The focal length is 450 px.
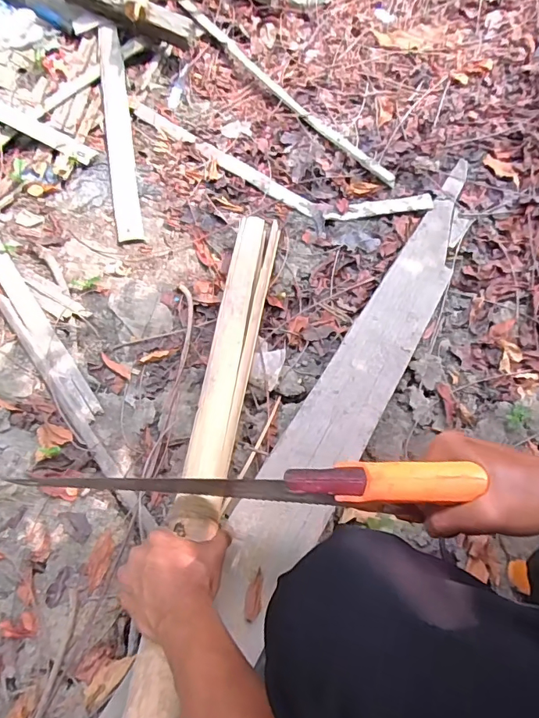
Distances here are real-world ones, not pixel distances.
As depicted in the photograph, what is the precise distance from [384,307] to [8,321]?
598 mm

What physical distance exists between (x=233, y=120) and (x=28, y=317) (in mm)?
596

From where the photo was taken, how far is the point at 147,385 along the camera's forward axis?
71.5 cm

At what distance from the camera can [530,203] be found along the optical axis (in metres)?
0.840

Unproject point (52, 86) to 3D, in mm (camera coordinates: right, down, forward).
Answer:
(-473, -596, 989)

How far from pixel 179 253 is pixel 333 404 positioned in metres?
0.418

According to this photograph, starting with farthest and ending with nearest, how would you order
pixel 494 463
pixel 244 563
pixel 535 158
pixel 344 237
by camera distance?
1. pixel 535 158
2. pixel 344 237
3. pixel 244 563
4. pixel 494 463

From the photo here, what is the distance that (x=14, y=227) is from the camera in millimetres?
827

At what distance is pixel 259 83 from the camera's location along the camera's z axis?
106.0 centimetres

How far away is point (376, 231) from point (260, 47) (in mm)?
695

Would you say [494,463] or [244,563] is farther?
[244,563]

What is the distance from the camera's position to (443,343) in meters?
0.743

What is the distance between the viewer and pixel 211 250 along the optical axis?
0.821 meters

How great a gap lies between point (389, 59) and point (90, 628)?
1.257 meters

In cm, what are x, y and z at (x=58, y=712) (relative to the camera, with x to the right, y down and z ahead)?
(-23.7, 39.8, 50.9)

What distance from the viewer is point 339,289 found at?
0.777 metres

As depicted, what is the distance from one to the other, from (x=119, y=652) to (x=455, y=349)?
0.638 metres

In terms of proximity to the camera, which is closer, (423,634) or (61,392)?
(423,634)

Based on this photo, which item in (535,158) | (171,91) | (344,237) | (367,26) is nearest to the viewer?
(344,237)

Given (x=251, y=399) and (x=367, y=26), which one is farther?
(x=367, y=26)

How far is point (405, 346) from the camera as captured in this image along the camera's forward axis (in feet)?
2.226

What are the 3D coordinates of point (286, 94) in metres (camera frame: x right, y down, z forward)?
(0.038, -0.597, 1.019)

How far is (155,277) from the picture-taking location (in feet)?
2.647
